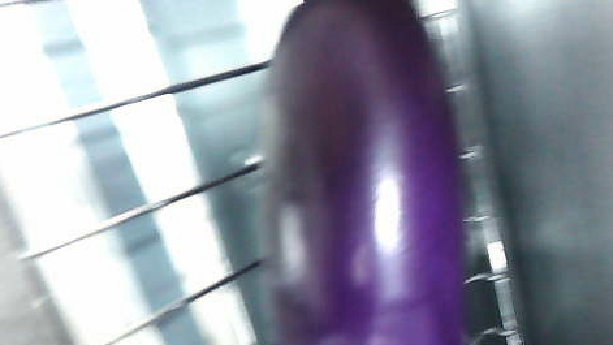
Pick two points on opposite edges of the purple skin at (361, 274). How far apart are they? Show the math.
Actual size: about 3.9 cm
Opposite edges: (271, 274), (462, 274)
Apparent size = 462 - 271 = 191 px
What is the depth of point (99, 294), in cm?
19.8
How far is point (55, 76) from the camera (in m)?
0.18
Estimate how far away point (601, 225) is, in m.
0.33
